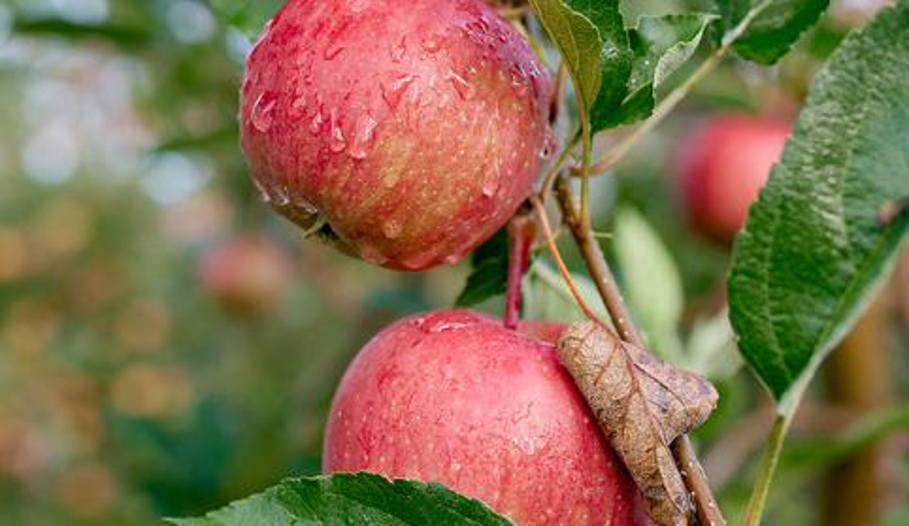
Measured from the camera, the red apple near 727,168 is 26 inches away.
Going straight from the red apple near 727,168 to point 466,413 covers 15 inches.
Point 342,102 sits 12 inches from the camera.
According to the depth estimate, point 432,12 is 12 inches from the camera.
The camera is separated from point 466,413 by 12 inches.
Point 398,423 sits 12 inches from the camera.
